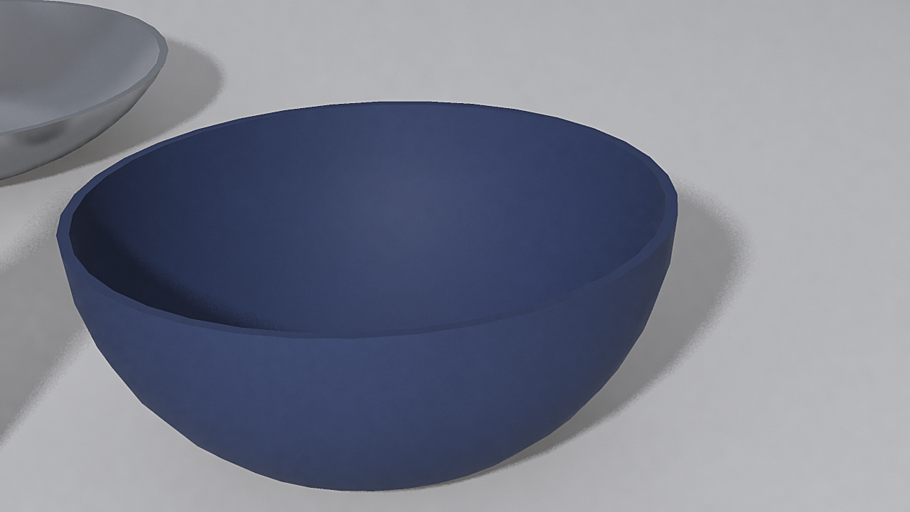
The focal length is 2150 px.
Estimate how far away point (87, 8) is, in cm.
79.3
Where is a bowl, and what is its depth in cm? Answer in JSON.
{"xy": [366, 262], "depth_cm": 59.3}
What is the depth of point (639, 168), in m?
0.547
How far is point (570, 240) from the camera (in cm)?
57.2
